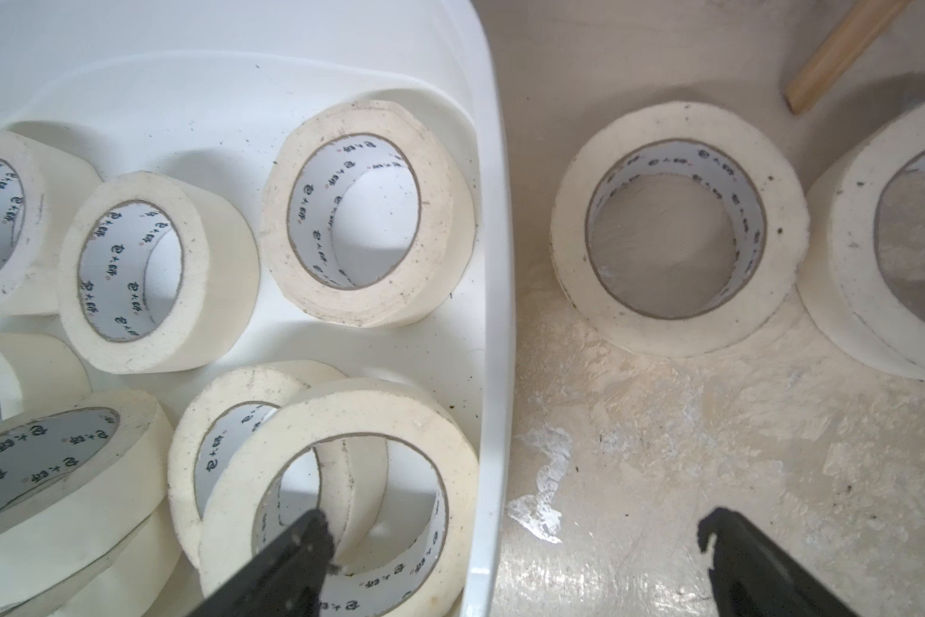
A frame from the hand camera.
tool tip to the cream masking-tape roll at (125, 285), distance please
I need it in cm. No need to be exact.
I estimate 33 centimeters.
Which way should the end effector shift to line up with the art tape roll at (695, 141), left or right?
Confirmed: right.
What is the projected distance from the fingertips to the art tape roll at (695, 141) along the approach direction? I need it in cm. No need to be exact.
14 centimeters from the fingertips.
